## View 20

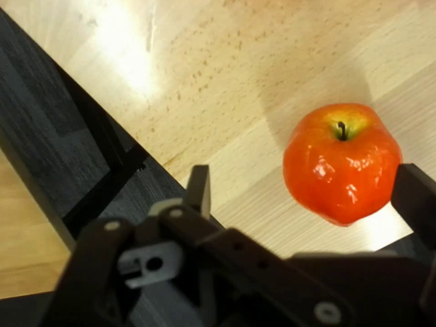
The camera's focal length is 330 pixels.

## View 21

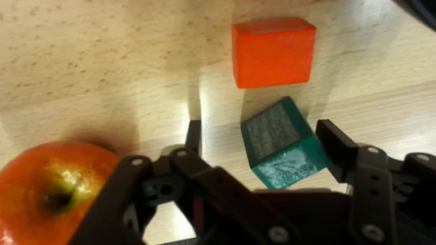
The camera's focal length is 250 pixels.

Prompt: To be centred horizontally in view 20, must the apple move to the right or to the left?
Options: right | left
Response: left

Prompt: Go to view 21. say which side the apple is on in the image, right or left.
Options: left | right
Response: left

